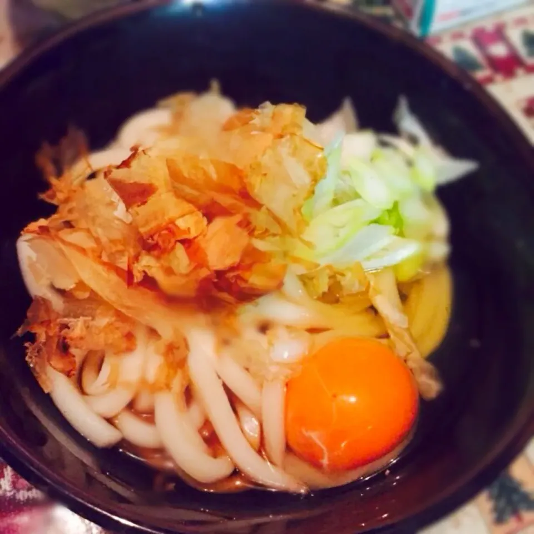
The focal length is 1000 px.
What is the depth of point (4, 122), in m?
0.302
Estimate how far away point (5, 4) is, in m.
0.380
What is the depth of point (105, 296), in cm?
28.9
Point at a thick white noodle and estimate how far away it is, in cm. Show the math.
Pixel: (228, 417)
Opposite edges: (185, 332), (274, 488)
Apparent span = √((274 - 185)² + (488 - 332)²) = 180 px
Physical span ≈ 5.2 cm
Distance = focal length · physical span / apparent span = 1000 · 5.2 / 180 = 28.9 cm
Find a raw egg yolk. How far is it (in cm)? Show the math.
Pixel: (350, 404)
Opposite edges: (296, 453), (400, 359)
Apparent span = √((400 - 296)² + (453 - 359)²) = 140 px
Physical span ≈ 3.9 cm
Distance = focal length · physical span / apparent span = 1000 · 3.9 / 140 = 27.9 cm
